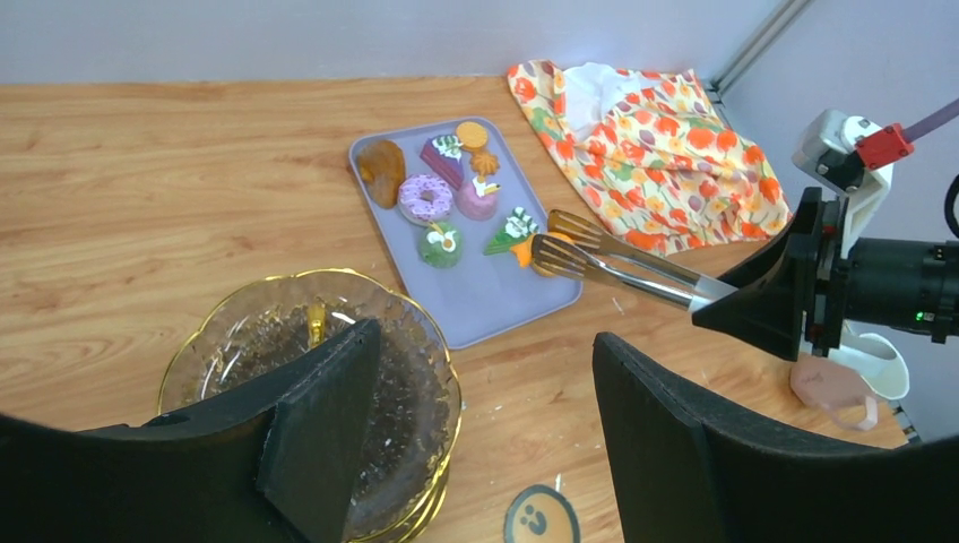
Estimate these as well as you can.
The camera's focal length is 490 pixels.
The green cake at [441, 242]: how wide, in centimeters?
5.1 cm
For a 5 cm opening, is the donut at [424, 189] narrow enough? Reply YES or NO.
NO
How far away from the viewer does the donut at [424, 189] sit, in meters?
0.605 m
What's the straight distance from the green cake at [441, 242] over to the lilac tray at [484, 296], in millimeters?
85 mm
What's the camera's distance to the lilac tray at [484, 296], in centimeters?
59.8 cm
